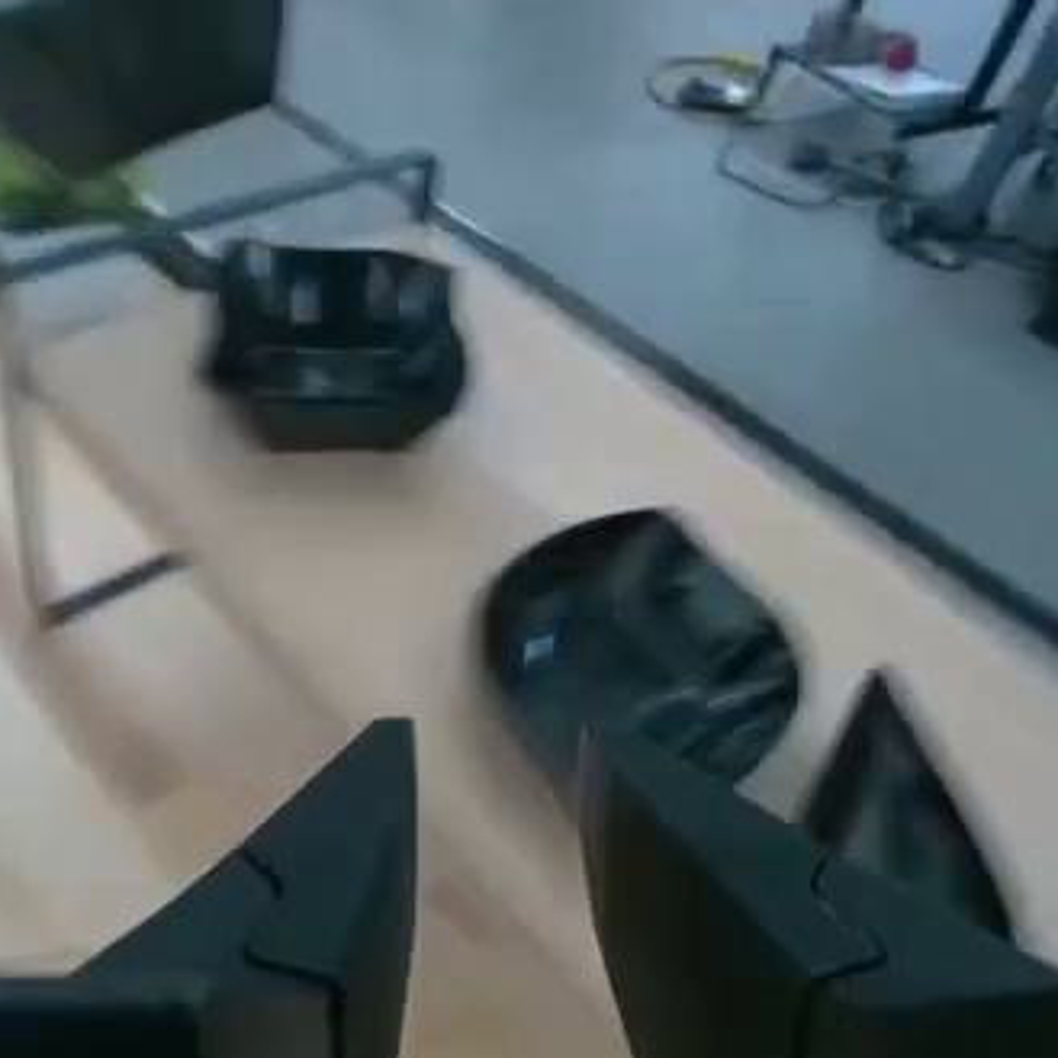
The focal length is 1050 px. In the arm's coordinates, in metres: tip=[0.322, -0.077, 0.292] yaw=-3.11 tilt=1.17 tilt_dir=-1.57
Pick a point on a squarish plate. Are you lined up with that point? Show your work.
Squarish plate: pixel (339, 336)
Spot straight below the gripper: below the picture
Gap right in the picture: about -0.022 m
Gap up in the picture: about 0.254 m
Picture right, in the arm's axes = (cos(yaw), sin(yaw)) = (cos(-3.11), sin(-3.11)) = (-1.000, -0.032)
Picture up, in the arm's axes = (-sin(yaw), cos(yaw)) = (0.032, -1.000)
Move = gap right * picture right + gap up * picture up = -0.022 * (-1.000, -0.032) + 0.254 * (0.032, -1.000) = (0.030, -0.253) m
New position = tip + move = (0.322, -0.077) + (0.030, -0.253) = (0.352, -0.330) m
Length of the move = sqrt(0.030^2 + (-0.253)^2) = 0.255 m
Lined up (within 0.02 m)? 0.255 >= 0.02, so no
